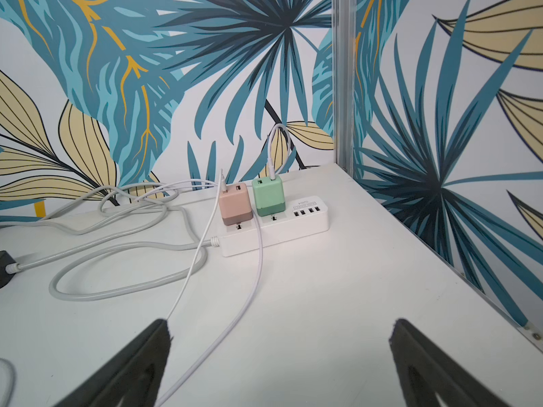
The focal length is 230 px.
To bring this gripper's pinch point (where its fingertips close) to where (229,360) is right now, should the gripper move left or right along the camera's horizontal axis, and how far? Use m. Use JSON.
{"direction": "left", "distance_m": 0.041}

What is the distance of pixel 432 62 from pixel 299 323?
0.324 metres

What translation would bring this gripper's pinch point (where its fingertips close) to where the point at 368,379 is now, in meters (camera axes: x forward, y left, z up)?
(0.080, -0.071, -0.077)

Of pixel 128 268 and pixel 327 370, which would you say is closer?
pixel 327 370

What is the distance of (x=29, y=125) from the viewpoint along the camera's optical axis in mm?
447

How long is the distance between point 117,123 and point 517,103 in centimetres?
59.9

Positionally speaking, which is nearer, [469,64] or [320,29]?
[469,64]

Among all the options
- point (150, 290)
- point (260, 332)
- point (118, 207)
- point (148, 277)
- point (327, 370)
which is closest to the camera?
point (327, 370)

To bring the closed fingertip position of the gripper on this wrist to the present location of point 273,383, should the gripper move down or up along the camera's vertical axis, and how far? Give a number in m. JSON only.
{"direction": "down", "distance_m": 0.084}

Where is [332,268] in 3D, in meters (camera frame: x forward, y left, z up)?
(0.272, -0.073, -0.072)

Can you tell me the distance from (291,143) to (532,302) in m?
0.446

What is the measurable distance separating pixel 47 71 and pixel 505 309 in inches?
29.85

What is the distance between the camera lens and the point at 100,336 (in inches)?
9.62

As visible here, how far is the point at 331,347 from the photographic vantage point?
0.199 meters

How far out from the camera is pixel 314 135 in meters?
0.542

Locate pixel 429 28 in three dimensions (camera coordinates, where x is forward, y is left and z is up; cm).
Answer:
(26.7, -19.2, 19.7)

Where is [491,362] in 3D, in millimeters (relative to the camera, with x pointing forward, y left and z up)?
(171, -169, -114)

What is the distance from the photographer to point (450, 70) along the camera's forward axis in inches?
9.92

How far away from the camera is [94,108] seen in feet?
1.481

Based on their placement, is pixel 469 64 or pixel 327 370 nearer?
pixel 327 370

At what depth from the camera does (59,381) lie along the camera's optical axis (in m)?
0.213

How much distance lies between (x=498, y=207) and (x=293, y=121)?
38.8cm

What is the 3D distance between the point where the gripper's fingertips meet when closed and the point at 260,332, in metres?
0.141

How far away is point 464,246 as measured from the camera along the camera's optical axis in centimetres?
28.3

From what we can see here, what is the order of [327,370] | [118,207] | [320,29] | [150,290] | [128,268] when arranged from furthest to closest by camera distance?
[118,207]
[320,29]
[128,268]
[150,290]
[327,370]

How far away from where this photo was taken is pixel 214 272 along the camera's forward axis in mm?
296

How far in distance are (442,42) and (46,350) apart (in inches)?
20.80
